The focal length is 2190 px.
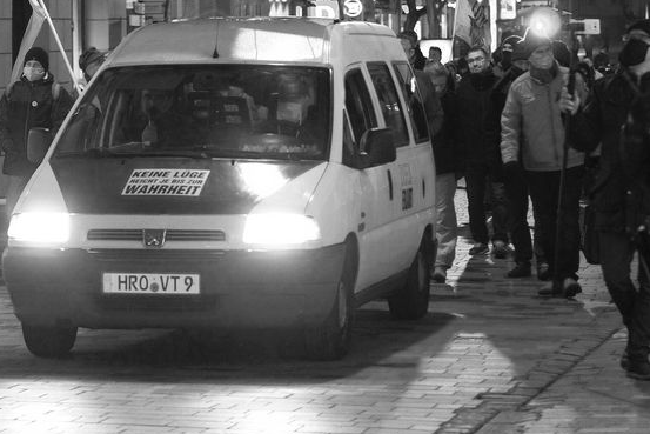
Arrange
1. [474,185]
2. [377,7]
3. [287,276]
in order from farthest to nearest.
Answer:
[377,7], [474,185], [287,276]

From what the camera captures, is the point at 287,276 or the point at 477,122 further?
the point at 477,122

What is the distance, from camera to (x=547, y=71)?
15846 millimetres

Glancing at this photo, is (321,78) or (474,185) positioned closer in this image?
(321,78)

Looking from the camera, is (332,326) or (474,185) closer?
(332,326)

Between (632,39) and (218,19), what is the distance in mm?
2638

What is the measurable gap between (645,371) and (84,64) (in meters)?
10.6

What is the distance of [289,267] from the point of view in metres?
11.5

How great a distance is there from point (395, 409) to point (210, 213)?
167 cm

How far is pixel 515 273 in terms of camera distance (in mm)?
17385

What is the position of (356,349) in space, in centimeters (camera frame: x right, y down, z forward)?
(18, 78, 1279)

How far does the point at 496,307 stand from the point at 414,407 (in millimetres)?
4670

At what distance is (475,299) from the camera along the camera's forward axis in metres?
15.8

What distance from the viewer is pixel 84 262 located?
1163cm

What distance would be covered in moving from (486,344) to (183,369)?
2.17m

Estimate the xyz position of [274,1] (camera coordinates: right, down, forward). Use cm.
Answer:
(-47, -199, 2021)

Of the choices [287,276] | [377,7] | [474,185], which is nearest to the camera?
[287,276]

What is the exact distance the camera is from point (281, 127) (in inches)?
488

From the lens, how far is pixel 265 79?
1267 centimetres

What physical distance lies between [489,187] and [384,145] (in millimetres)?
7152

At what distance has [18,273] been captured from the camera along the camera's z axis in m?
11.8

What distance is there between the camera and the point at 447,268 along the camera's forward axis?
17.2 metres

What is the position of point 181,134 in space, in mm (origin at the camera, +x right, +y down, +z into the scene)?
(-814, -467, 12407)
